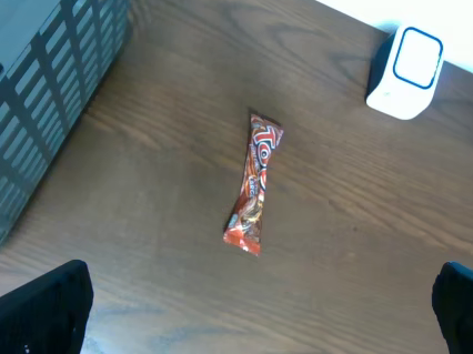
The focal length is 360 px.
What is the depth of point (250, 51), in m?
0.558
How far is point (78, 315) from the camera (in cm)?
9.4
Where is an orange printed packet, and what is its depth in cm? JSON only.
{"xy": [241, 235], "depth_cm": 45.7}
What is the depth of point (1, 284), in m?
0.380
